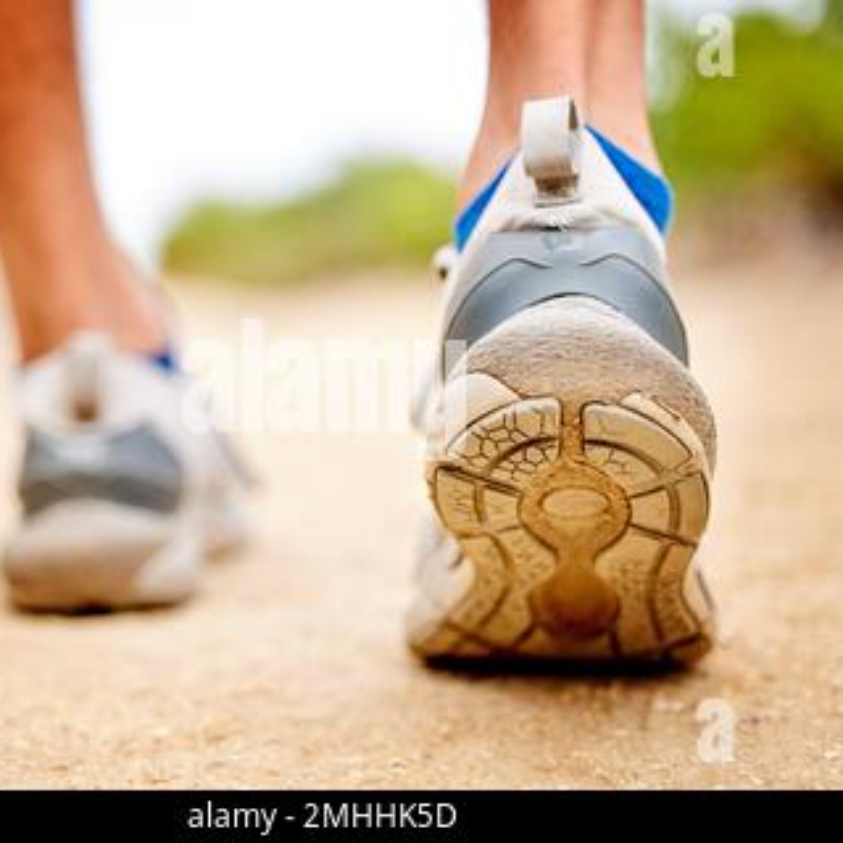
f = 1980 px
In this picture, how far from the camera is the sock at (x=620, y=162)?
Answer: 65.0 cm
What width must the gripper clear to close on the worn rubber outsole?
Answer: 9.8 cm
